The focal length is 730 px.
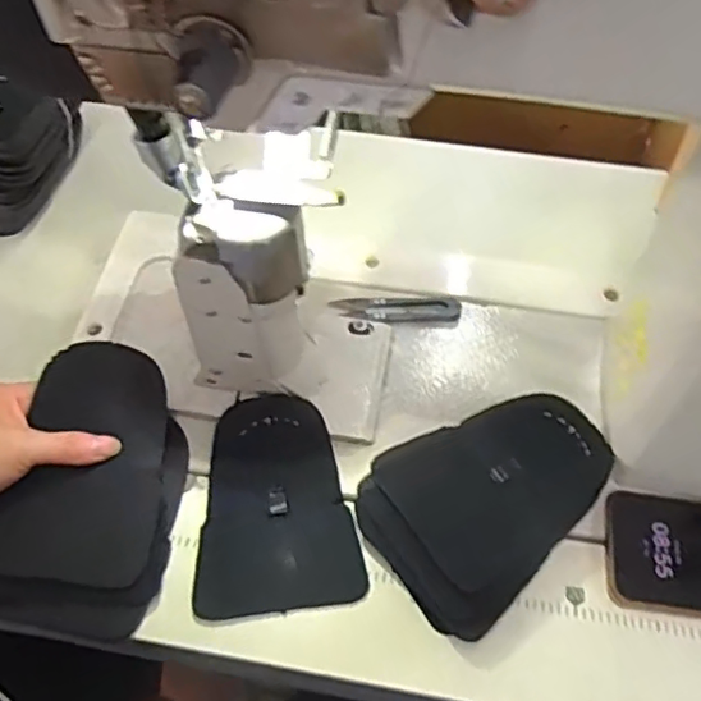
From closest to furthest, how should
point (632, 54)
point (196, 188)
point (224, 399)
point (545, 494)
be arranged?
point (632, 54), point (196, 188), point (545, 494), point (224, 399)

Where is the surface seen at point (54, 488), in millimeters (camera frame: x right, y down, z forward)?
(-185, 86, 462)

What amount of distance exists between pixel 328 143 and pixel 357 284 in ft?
0.690

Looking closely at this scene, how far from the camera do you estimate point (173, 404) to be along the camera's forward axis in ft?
1.696

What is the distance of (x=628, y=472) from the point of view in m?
0.476

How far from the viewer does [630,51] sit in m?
0.248

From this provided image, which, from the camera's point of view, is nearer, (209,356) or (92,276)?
(209,356)

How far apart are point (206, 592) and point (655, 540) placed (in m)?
0.285

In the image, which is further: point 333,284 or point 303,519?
point 333,284

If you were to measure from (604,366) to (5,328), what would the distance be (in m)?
0.459

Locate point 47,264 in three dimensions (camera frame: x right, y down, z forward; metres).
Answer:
(-0.255, -0.073, 0.623)

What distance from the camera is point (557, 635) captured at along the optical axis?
43.9 centimetres

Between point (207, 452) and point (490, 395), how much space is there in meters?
0.208

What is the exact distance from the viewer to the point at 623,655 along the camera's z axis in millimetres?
431

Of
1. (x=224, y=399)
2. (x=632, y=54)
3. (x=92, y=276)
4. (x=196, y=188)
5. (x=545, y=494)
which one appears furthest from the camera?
(x=92, y=276)

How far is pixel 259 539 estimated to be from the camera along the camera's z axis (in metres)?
0.476

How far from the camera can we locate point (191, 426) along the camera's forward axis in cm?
51.9

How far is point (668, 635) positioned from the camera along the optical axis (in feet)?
1.442

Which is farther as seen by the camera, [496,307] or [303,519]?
[496,307]

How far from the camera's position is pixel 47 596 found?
0.437 metres

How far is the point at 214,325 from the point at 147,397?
0.076m

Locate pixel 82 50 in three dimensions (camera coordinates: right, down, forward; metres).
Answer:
(-0.107, -0.120, 0.294)

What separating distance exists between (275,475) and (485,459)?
141 millimetres
